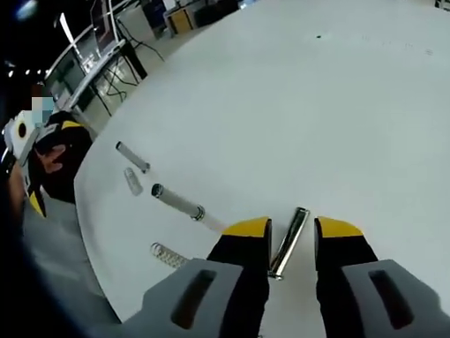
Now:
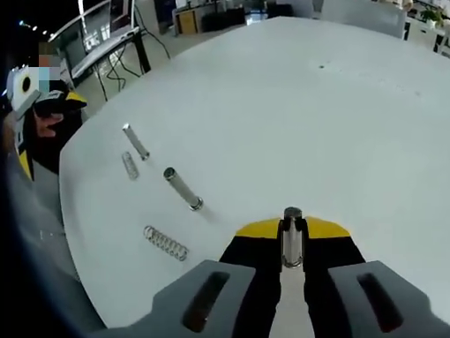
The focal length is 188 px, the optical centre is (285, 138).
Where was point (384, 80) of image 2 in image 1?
[389, 42]
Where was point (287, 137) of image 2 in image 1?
[286, 122]
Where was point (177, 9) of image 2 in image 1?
[168, 11]
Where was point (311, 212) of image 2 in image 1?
[322, 213]
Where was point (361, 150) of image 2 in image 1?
[374, 126]
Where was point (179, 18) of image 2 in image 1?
[172, 20]
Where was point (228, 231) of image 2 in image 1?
hidden
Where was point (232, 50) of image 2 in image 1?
[223, 39]
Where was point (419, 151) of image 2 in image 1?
[440, 119]
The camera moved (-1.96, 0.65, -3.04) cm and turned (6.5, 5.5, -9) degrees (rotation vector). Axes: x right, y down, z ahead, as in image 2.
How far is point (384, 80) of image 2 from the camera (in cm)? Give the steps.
Same point in image 1: (389, 42)
Lens distortion: too large to triangulate
Depth ≈ 35.3 cm
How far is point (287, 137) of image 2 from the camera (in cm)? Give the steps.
Same point in image 1: (286, 122)
Lens distortion: small
Corrected for the turn = (286, 122) rotated by (-6.5, -5.5, 9) degrees = (269, 142)
Shift in x = 269 - 287 = -18 px
Pixels from centre = 269 - 285 = -16 px
Depth = (focal length × move right - pixels from centre × move ahead) / shift = (188 × (-1.96) - (-16) × (-3.04)) / (-18) = (-368.48 - 48.64) / (-18) = -417.12 / (-18) = 23.2 cm
